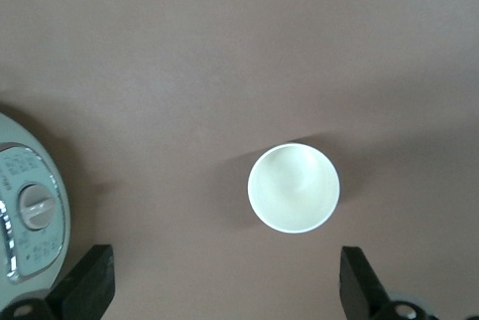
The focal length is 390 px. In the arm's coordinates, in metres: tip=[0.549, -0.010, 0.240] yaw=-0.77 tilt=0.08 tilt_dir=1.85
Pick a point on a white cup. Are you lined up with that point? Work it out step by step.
White cup: at (293, 181)
Going straight down, the gripper lands at: (253, 182)
Offset right in the image ≈ 0.037 m
Offset up in the image ≈ -0.012 m
Image right, in the arm's axes = (cos(yaw), sin(yaw)) = (cos(-0.77), sin(-0.77)) = (0.718, -0.696)
Image up, in the arm's axes = (-sin(yaw), cos(yaw)) = (0.696, 0.718)
Move = offset right × image right + offset up × image up = 0.037 × (0.718, -0.696) + (-0.012) × (0.696, 0.718) = (0.018, -0.034) m
Goal = tip + move = (0.549, -0.010) + (0.018, -0.034) = (0.567, -0.044) m
Length of the move = √(0.018² + (-0.034)²) = 0.038 m
Lined up (within 0.02 m)? 0.038 ≥ 0.02, so no
